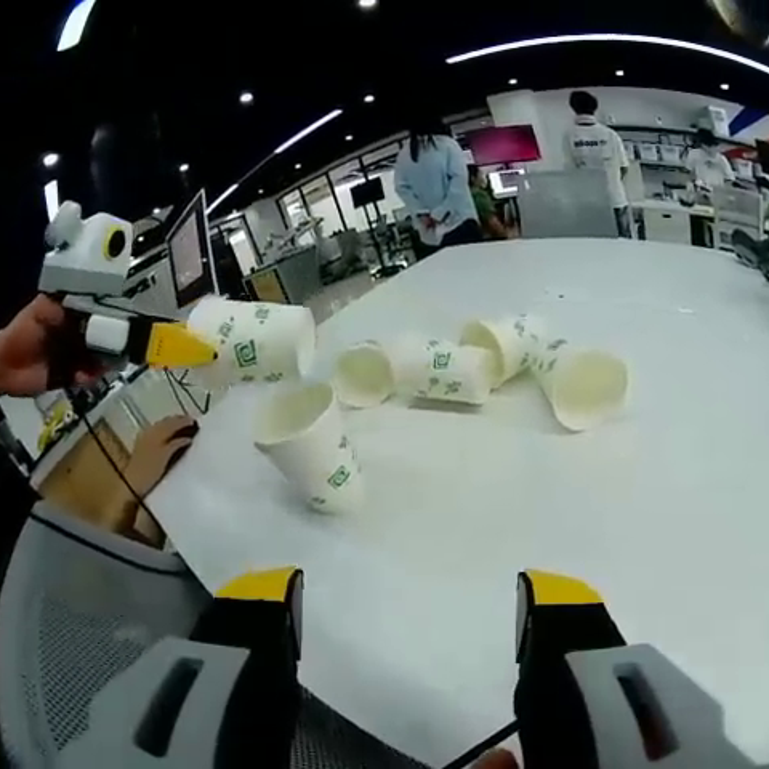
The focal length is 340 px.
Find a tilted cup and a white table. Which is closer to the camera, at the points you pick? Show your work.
Tilted cup: pixel (313, 452), depth ≈ 22.4 cm
White table: pixel (692, 481), depth ≈ 18.2 cm
Compare the depths: 18.2 < 22.4
Closer: white table
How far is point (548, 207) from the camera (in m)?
1.242
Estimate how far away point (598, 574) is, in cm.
16.4
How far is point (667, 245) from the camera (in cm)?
68.1
